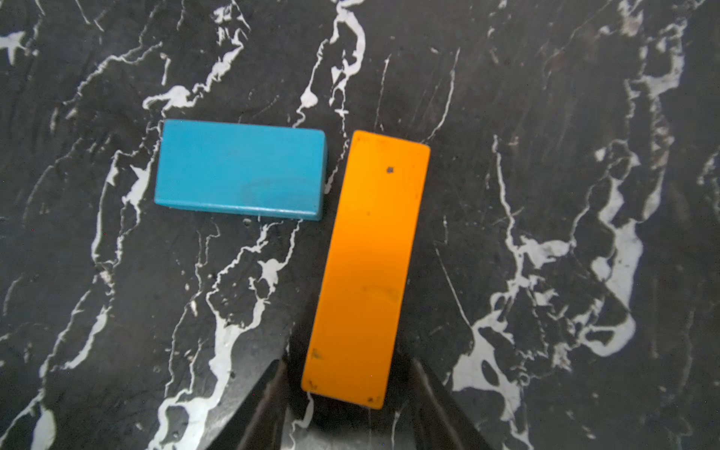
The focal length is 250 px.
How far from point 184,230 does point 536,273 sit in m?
0.14

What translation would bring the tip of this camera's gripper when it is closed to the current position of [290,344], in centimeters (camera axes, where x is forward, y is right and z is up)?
(0.2, -2.3, 0.9)

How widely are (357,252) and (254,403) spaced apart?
0.163ft

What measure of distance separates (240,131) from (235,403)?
0.09 m

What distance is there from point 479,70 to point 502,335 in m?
0.10

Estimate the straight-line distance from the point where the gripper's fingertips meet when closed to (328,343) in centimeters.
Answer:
2.1

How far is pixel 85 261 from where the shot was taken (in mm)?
100

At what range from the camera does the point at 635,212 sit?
0.329 ft

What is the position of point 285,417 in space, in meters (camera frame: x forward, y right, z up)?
(0.074, -0.019, -0.052)

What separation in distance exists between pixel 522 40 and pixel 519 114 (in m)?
0.03

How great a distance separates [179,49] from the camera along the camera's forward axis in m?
0.11

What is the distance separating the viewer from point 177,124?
89 mm

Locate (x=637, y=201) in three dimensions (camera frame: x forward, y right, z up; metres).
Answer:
(0.101, 0.115, 0.010)

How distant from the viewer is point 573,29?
10.7cm

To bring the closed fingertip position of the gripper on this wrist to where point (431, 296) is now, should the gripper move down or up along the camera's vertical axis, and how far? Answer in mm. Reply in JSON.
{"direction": "up", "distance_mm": 26}

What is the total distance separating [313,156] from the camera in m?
0.09

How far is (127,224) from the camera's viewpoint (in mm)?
101

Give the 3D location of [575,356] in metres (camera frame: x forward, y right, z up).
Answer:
(0.096, 0.086, -0.046)

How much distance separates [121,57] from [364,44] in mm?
104

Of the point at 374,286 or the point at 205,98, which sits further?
the point at 205,98

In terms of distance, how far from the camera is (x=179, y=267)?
0.327 feet

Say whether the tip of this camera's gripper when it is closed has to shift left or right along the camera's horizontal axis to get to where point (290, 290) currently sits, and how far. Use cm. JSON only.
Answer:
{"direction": "left", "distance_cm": 2.4}

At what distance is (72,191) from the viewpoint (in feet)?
0.34

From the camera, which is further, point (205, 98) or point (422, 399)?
point (205, 98)
